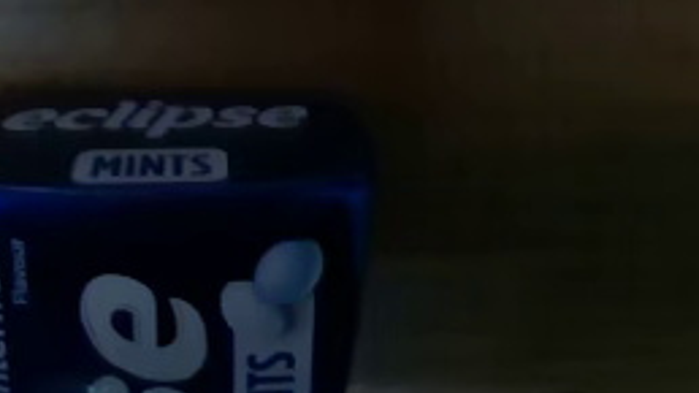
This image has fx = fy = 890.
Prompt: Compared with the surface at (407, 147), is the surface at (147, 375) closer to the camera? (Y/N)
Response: Y

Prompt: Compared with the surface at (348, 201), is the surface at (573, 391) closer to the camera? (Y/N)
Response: N

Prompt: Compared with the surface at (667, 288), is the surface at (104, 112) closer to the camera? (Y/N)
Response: Y

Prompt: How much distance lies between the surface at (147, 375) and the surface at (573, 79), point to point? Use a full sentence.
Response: Taking depth into account, the surface at (147, 375) and the surface at (573, 79) are 54 millimetres apart.

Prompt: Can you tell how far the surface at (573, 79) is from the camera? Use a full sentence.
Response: The surface at (573, 79) sits 98 millimetres from the camera.

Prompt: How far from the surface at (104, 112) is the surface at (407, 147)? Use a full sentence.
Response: The straight-line distance between the surface at (407, 147) and the surface at (104, 112) is 33 millimetres.

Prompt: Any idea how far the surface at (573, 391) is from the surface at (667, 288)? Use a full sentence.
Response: The real-world distance between the surface at (573, 391) and the surface at (667, 288) is approximately 17 millimetres.

